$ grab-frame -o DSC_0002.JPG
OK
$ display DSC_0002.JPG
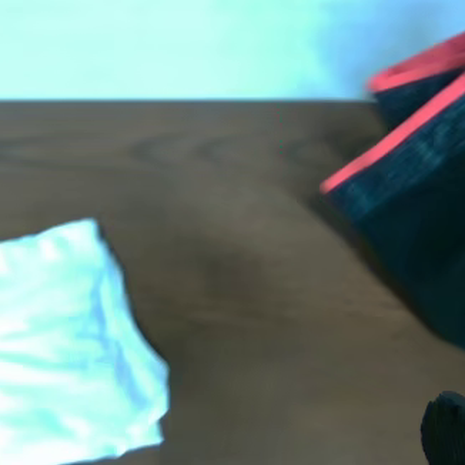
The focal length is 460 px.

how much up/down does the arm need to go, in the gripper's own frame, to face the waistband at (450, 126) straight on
0.015 metres up
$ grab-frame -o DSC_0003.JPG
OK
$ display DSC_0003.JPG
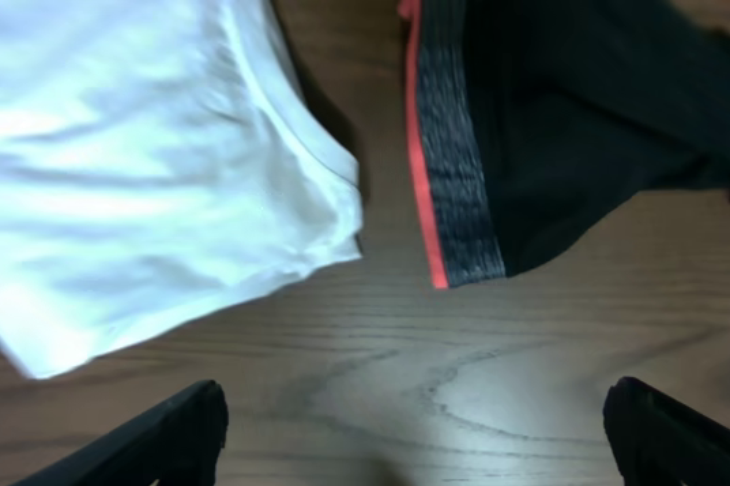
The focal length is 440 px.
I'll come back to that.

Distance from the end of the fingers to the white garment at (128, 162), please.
Approximately 0.202 metres
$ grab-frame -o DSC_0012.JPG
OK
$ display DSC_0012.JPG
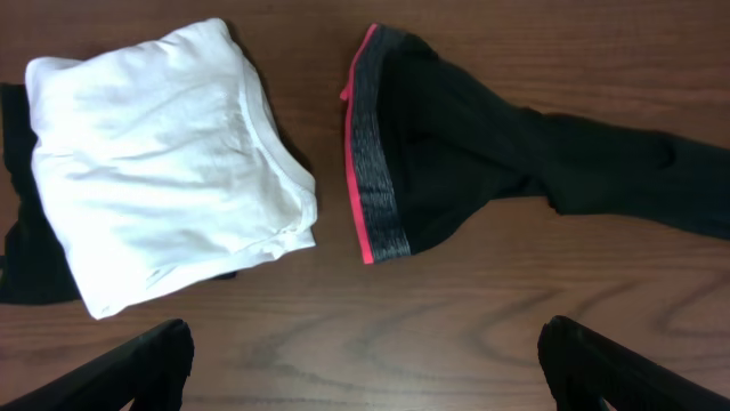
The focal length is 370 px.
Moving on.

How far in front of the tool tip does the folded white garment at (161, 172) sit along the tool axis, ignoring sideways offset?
Approximately 0.211 metres
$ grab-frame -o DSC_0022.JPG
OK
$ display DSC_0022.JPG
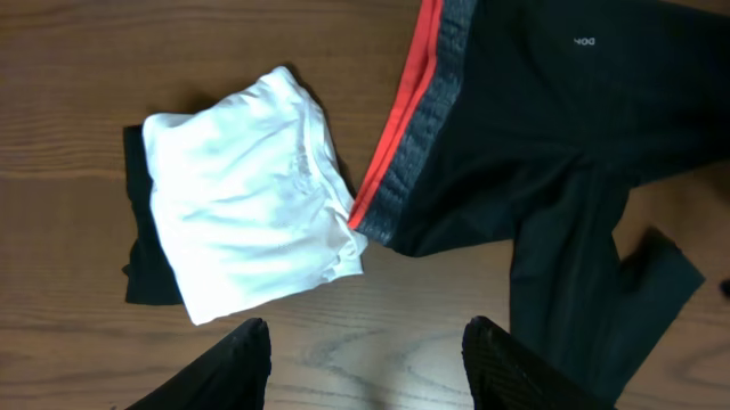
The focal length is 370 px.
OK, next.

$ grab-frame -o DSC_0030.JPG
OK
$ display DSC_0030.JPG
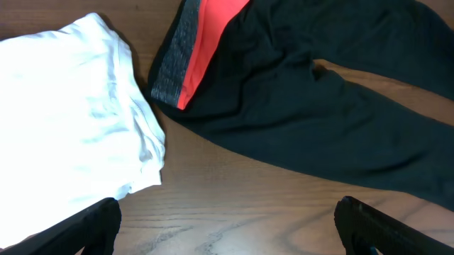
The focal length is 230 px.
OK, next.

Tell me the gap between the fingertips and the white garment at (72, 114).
Approximately 0.237 metres
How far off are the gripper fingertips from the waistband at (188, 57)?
Approximately 0.282 metres
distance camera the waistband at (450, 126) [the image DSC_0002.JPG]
Approximately 0.301 metres
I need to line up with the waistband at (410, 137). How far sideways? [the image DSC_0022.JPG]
0.050 metres to the right
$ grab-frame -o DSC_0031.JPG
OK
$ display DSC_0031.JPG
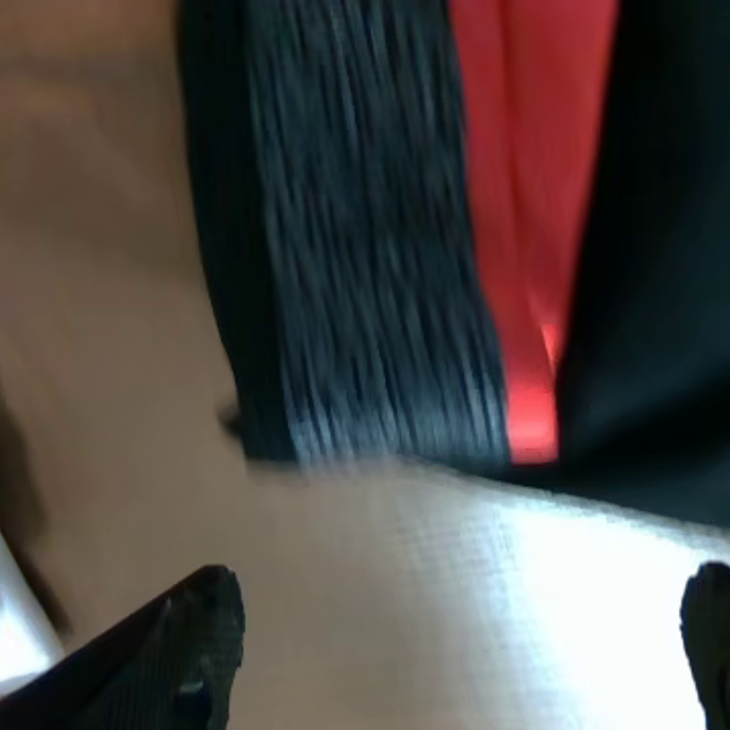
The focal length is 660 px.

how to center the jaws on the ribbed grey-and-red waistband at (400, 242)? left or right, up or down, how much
0.011 metres to the left, 0.040 metres up
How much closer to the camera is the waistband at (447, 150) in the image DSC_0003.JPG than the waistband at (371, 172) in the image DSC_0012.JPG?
0.097 metres
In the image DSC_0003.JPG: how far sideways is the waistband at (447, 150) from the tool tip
0.019 metres to the right
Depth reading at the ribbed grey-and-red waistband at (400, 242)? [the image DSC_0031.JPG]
Approximately 0.119 metres
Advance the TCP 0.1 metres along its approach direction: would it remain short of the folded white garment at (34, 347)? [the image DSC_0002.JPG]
Yes
